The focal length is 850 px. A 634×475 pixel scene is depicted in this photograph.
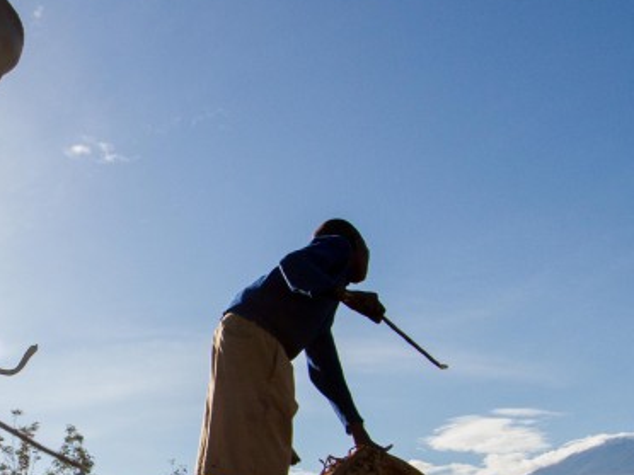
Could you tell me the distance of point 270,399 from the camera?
4.76 metres

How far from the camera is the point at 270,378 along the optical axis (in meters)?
4.81

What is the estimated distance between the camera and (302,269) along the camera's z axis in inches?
189

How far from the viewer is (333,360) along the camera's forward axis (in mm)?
5384

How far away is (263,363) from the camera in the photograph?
4.83 meters

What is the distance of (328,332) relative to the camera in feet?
17.7

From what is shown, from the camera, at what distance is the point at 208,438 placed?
472cm

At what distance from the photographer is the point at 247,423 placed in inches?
184
